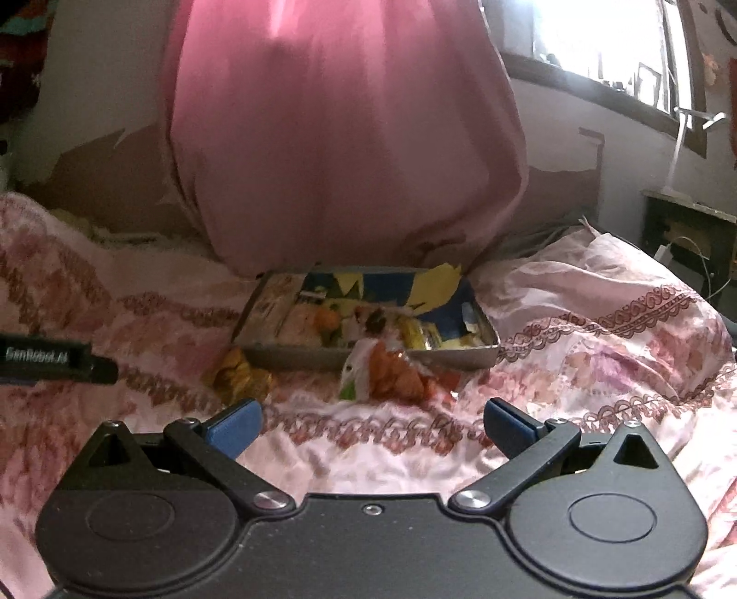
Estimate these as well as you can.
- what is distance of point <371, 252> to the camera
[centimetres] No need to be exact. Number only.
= 83
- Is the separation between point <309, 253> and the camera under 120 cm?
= Yes
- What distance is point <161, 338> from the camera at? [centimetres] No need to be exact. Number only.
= 45
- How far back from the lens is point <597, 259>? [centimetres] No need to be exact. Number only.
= 56
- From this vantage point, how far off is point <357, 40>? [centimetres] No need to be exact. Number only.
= 56
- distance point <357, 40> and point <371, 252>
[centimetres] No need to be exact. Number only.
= 51
